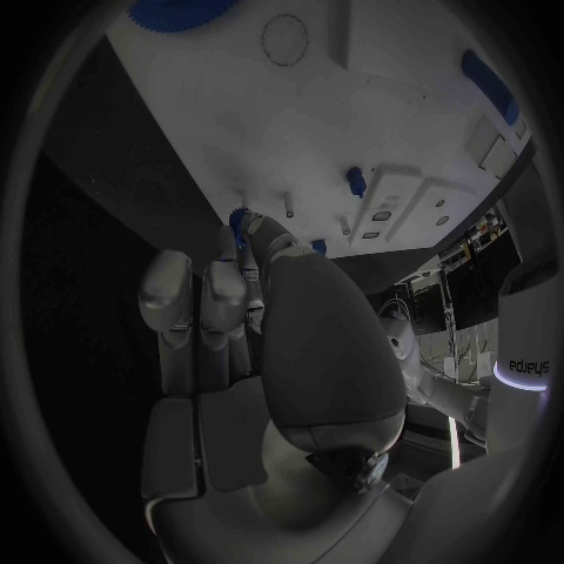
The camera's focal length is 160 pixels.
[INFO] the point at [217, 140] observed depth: 3 inches.
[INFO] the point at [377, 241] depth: 9 inches.
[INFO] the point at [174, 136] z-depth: 3 inches.
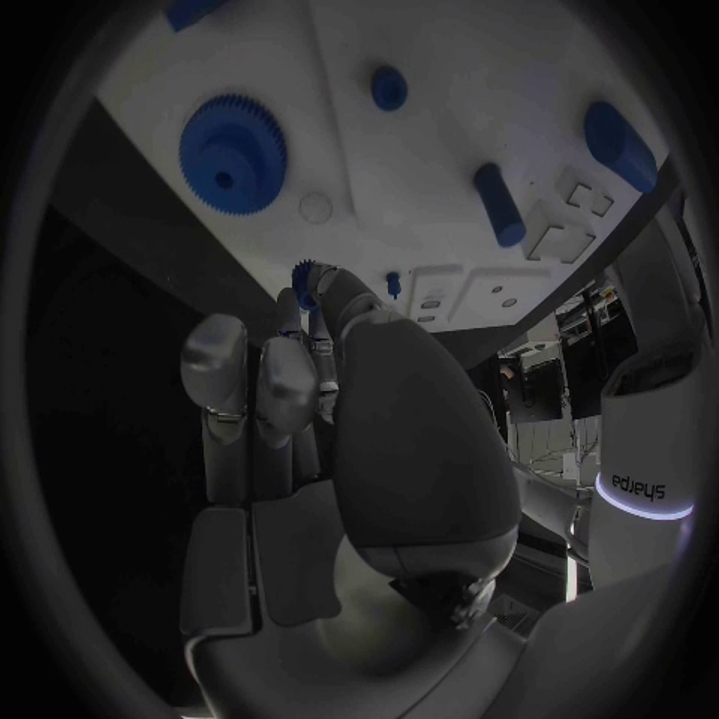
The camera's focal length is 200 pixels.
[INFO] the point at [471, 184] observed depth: 4 inches.
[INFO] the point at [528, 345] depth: 46 inches.
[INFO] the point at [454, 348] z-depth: 17 inches.
